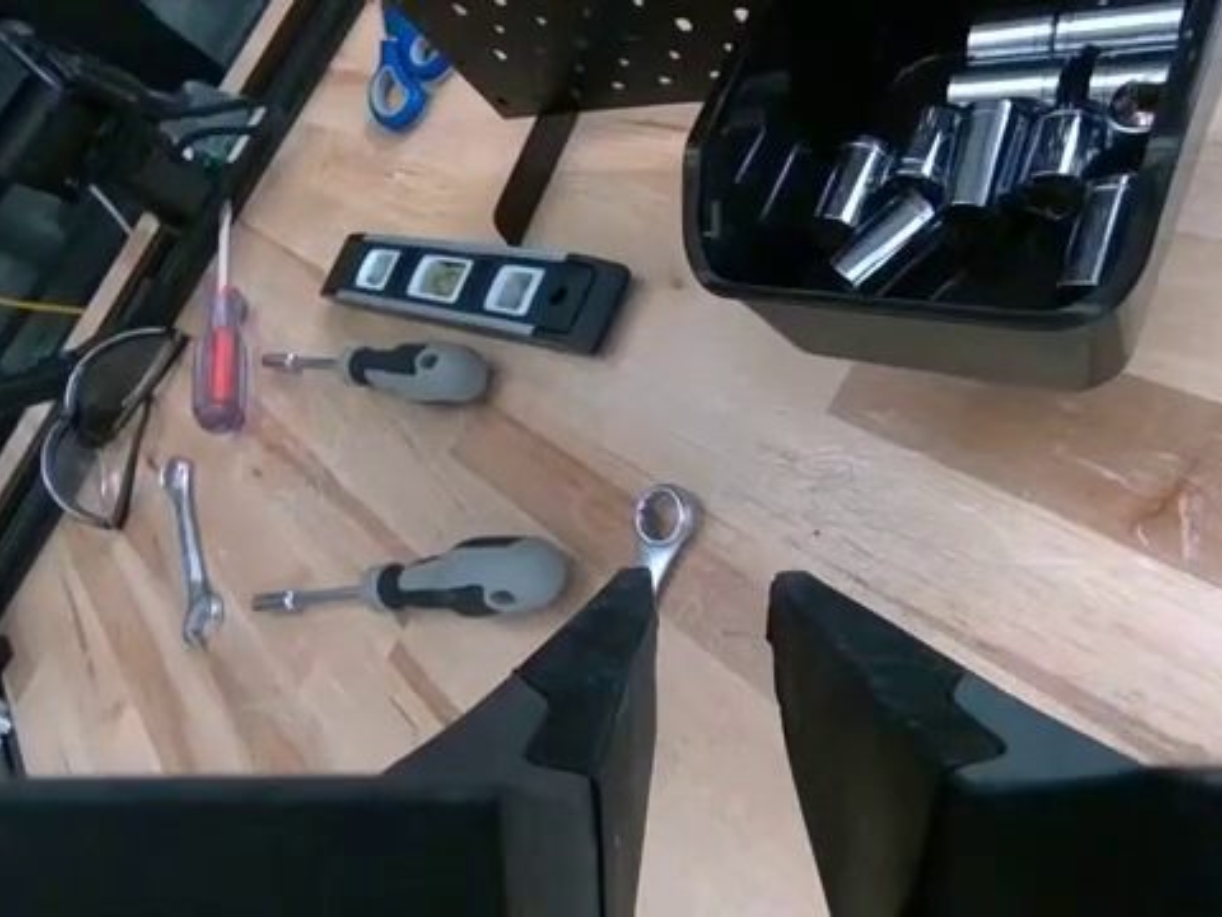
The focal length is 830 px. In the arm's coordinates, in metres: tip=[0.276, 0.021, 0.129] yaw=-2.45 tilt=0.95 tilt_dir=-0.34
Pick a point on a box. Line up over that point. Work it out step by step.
Box: pixel (963, 243)
Spot straight below the gripper: (1002, 713)
Error right in the picture ≈ 0.021 m (measured parallel to the ground, though from here the point appears left of the landing spot)
Error up in the picture ≈ 0.110 m
Picture right, in the arm's axes = (cos(yaw), sin(yaw)) = (cos(-2.45), sin(-2.45)) = (-0.770, -0.638)
Picture up, in the arm's axes = (-sin(yaw), cos(yaw)) = (0.638, -0.770)
Move = error right × picture right + error up × picture up = 0.021 × (-0.770, -0.638) + 0.110 × (0.638, -0.770) = (0.054, -0.098) m
Target = tip + move = (0.276, 0.021) + (0.054, -0.098) = (0.330, -0.077) m
Length of the move = √(0.054² + (-0.098)²) = 0.112 m
Lined up already (within 0.02 m)? 0.112 ≥ 0.02, so no
